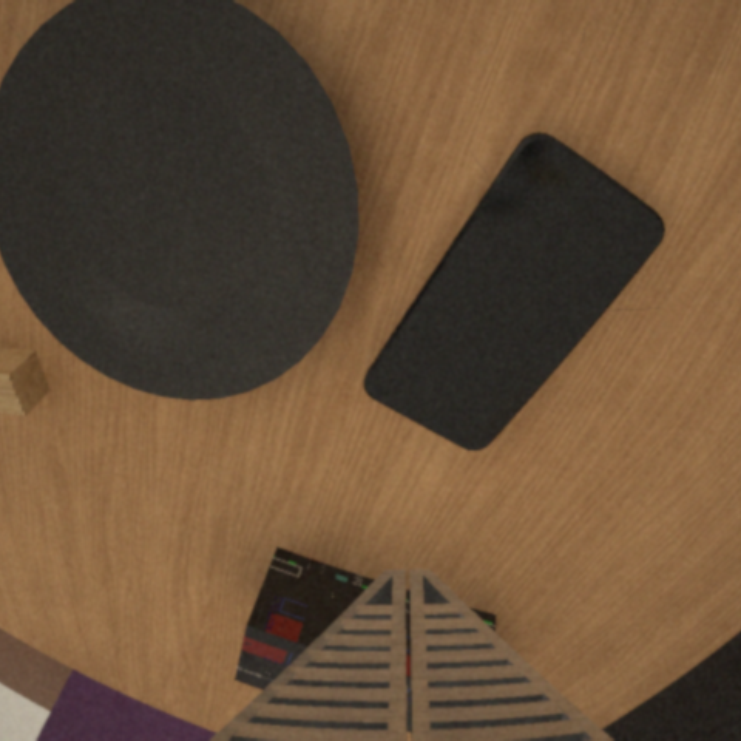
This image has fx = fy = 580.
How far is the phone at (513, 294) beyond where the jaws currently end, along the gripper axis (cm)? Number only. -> 14.1
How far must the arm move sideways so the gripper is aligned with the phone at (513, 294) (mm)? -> 45 right
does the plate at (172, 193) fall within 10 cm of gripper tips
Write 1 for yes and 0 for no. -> 0
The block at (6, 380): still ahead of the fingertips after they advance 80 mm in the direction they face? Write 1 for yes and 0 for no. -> 1
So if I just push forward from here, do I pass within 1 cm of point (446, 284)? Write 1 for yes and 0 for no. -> 0
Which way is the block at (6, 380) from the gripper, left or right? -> left
